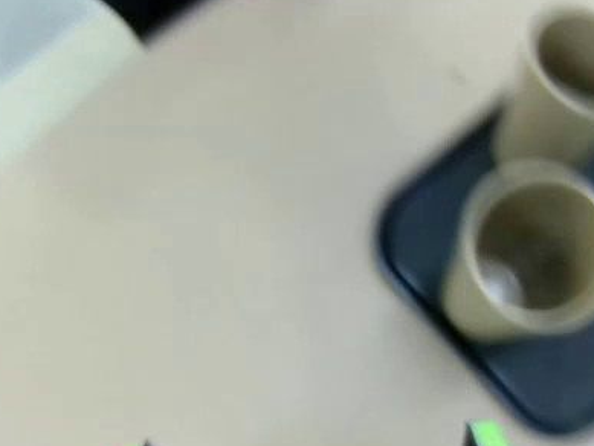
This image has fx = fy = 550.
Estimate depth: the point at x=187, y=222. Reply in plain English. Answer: The photo places the point at x=187, y=222 at a depth of 0.473 m.
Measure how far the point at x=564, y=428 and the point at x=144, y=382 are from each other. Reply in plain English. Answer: The estimated distance from the point at x=144, y=382 to the point at x=564, y=428 is 0.342 m.
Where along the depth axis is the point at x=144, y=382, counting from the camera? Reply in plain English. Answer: In this image, the depth of the point at x=144, y=382 is roughly 0.434 m.
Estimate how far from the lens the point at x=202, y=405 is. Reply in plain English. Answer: The z-distance from the camera to the point at x=202, y=405 is 0.424 m.
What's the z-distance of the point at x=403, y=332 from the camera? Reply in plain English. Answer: The range from the camera to the point at x=403, y=332 is 0.427 m.
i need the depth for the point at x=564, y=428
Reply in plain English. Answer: The distance between the lens and the point at x=564, y=428 is 0.385 m.
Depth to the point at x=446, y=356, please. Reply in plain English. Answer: The point at x=446, y=356 lies at roughly 0.417 m from the camera.
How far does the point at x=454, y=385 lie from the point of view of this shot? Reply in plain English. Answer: The point at x=454, y=385 appears at a camera distance of 0.410 m.
